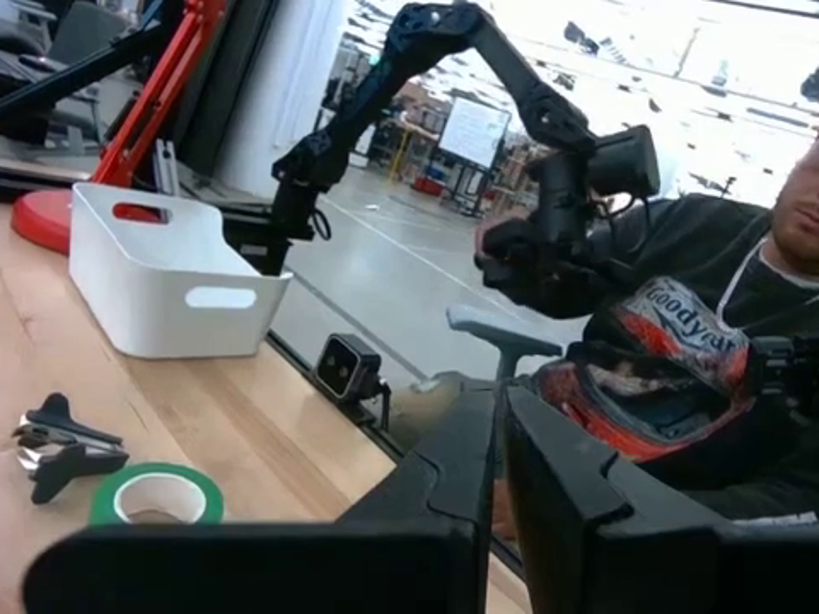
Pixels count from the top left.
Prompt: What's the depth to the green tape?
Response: The depth is 11.8 inches.

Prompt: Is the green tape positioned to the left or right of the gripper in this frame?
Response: Confirmed: left.

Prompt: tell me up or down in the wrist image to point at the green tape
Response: Down, toward the green tape.

